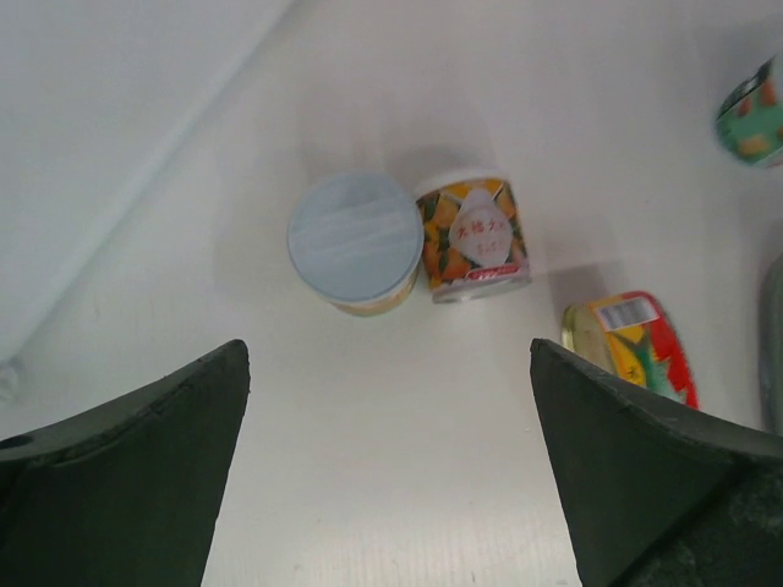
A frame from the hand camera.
**Question:** Which do the jaws come closer to, the tall can at pixel <749, 125> or the small can at pixel <624, 333>?
**Answer:** the small can

